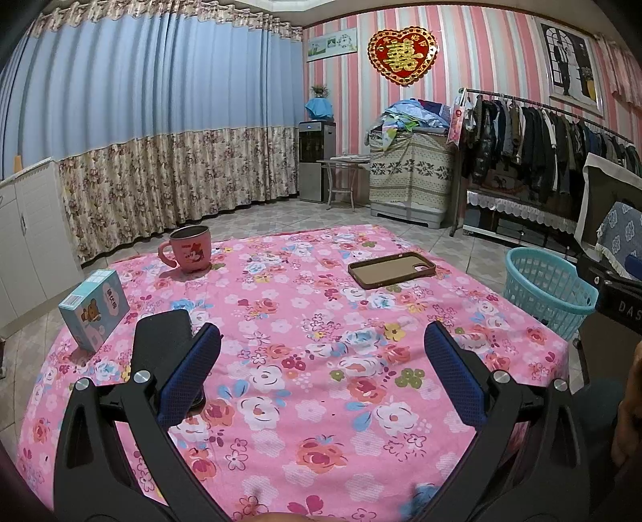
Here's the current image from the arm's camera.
How far from the camera would you say point <469, 374> is?
Answer:
0.06m
What's the camera's distance to point <291, 119>?
Answer:
2.79m
Is it more than 1.4m from the camera to point <234, 64>?
Answer:
yes
How far into the scene is point <347, 141>, counting from the camera?
Answer:
2.77m
Please report the distance between the lens and point <217, 160>.
Answer:
2.29m
Estimate, in the real 3D scene, the distance from point <217, 160> to point <291, 119>.
Answer:
1.13m
I want to know how far point <158, 388> is from the camera.
Answer:
0.06m
i need the depth for point <496, 420>
Answer:
0.04m
